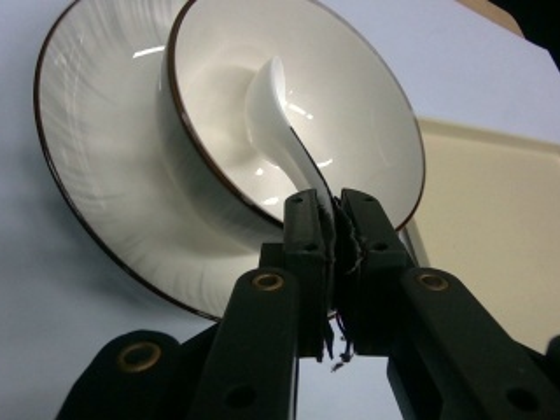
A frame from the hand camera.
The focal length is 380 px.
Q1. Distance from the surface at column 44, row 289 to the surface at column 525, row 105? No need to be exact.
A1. The distance is about 57 centimetres.

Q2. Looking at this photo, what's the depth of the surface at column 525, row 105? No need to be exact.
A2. I'd say 49 centimetres.

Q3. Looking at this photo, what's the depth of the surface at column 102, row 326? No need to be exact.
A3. 14 centimetres from the camera.

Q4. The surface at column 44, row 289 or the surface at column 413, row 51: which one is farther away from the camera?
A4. That's the surface at column 413, row 51.

